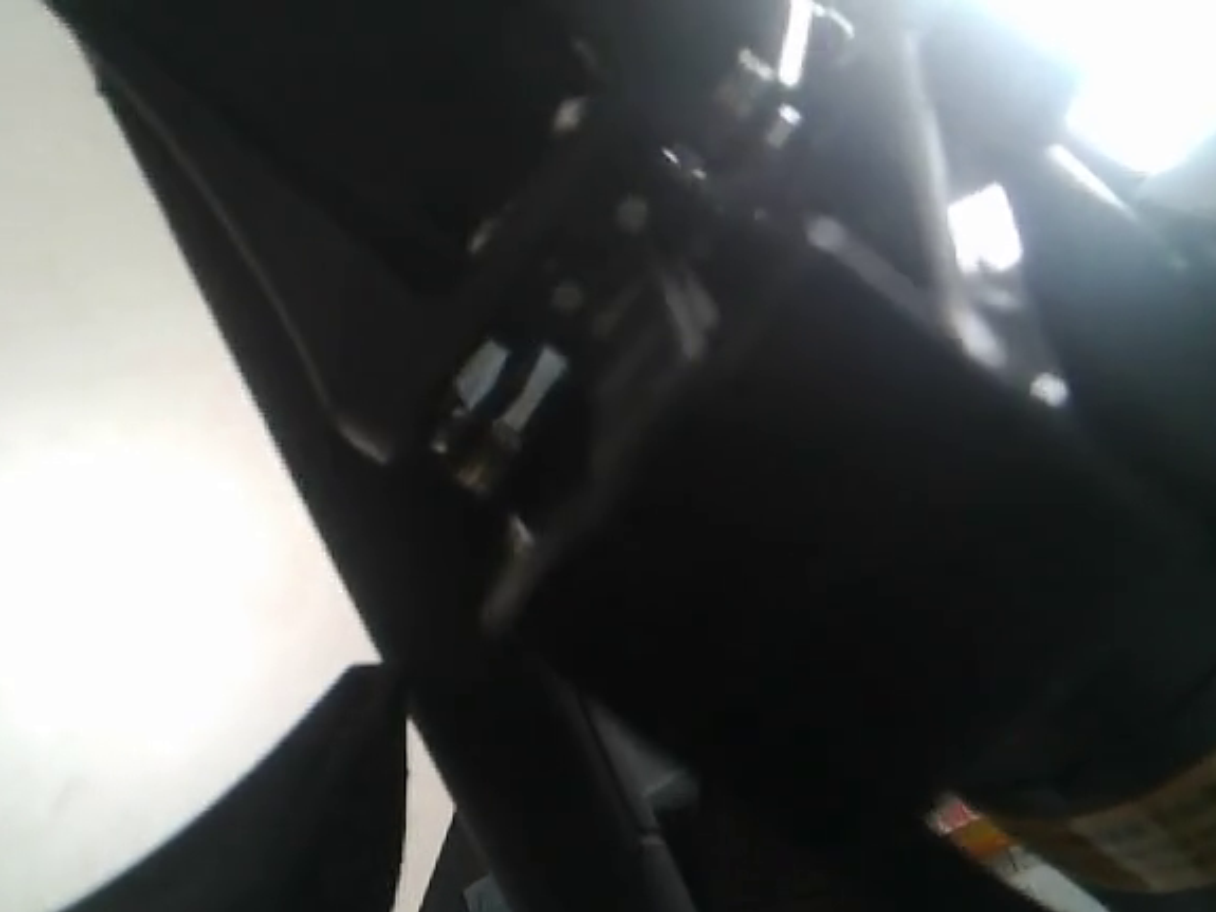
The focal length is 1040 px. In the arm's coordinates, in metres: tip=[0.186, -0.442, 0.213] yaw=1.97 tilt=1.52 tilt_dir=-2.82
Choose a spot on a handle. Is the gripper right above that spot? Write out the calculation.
Handle: at (514, 781)
Where the gripper would land: below the image
Offset right in the image ≈ -0.007 m
Offset up in the image ≈ -0.012 m (measured in the arm's xy plane; from this camera angle, the point appears above the landing spot)
Image right, in the arm's axes = (cos(yaw), sin(yaw)) = (cos(1.97), sin(1.97)) = (-0.389, 0.921)
Image up, in the arm's axes = (-sin(yaw), cos(yaw)) = (-0.921, -0.389)
Move = offset right × image right + offset up × image up = -0.007 × (-0.389, 0.921) + (-0.012) × (-0.921, -0.389) = (0.014, -0.002) m
Target = tip + move = (0.186, -0.442) + (0.014, -0.002) = (0.200, -0.444) m
Distance to move = √(0.014² + (-0.002)²) = 0.014 m
Lined up (within 0.02 m)? 0.014 < 0.02, so yes
